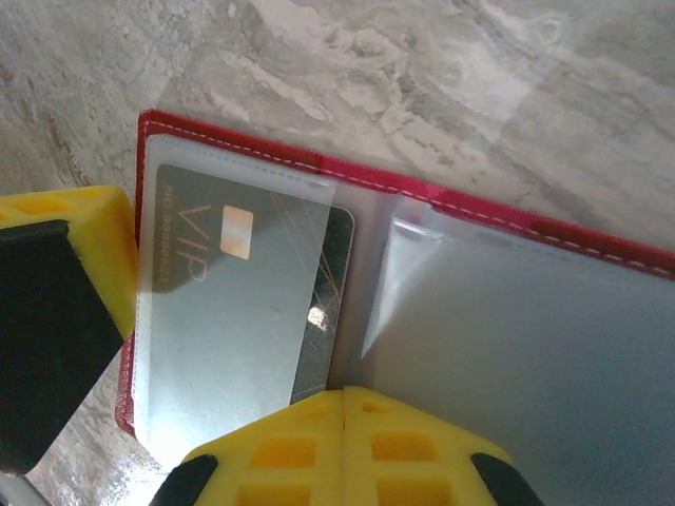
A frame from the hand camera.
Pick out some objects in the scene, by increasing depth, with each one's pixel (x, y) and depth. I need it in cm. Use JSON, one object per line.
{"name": "red card holder", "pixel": [652, 260], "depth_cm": 6.5}
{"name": "black VIP card", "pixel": [247, 280], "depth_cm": 10.0}

